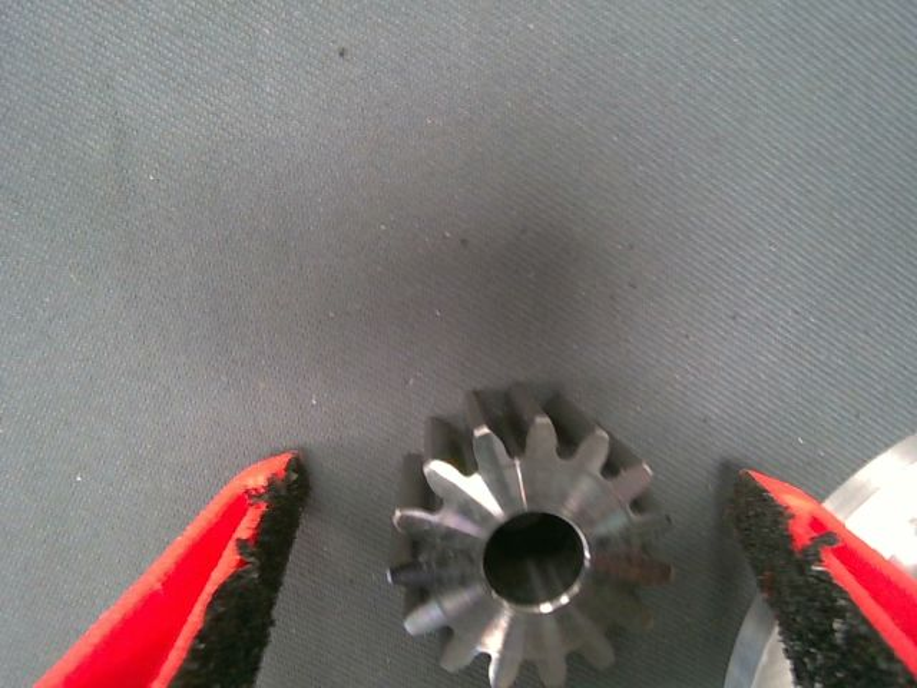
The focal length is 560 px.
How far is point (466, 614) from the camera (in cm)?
7.9
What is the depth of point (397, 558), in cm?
8.1
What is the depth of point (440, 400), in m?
0.100
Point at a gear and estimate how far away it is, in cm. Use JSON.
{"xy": [526, 519], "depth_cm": 8.4}
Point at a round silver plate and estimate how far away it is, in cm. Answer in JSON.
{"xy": [877, 505], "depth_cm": 10.2}
